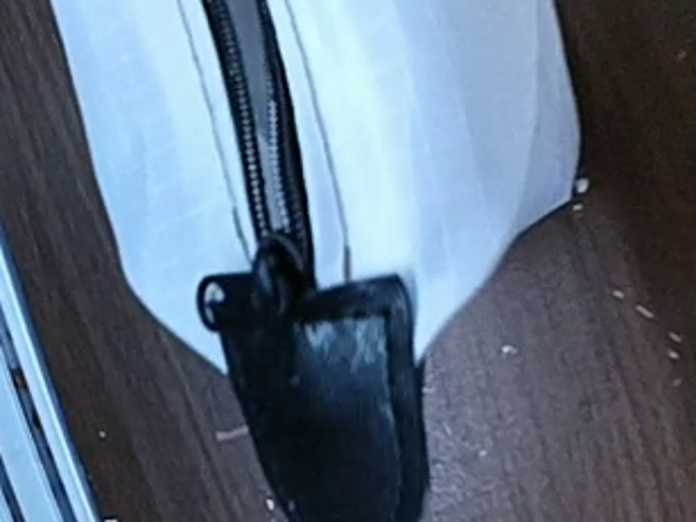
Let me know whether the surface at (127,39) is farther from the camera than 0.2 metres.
Nope

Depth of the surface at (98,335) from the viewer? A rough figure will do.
0.24 metres

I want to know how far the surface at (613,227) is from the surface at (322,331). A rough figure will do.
0.11 metres

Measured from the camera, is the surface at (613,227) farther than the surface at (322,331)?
Yep

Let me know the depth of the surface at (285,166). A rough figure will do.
0.10 metres

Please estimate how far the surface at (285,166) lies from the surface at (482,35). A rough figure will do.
0.03 metres

